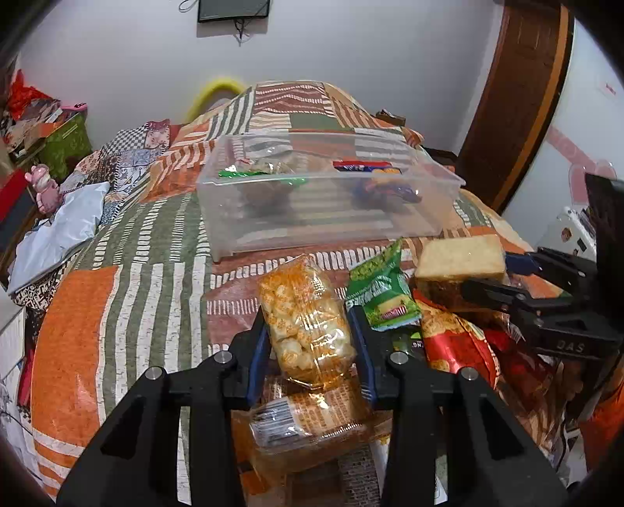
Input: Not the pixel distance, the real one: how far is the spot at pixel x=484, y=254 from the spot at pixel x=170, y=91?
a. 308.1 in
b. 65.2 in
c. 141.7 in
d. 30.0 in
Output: b
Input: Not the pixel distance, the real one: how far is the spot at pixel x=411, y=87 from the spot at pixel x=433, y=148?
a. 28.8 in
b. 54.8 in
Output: a
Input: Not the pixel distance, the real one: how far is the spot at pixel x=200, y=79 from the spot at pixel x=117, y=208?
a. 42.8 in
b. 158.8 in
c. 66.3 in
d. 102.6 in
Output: a
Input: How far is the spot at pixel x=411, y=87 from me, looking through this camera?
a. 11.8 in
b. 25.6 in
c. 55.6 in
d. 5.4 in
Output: c
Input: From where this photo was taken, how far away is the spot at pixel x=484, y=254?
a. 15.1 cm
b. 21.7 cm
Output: a
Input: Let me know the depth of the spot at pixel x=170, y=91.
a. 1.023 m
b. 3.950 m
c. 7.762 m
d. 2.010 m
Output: a
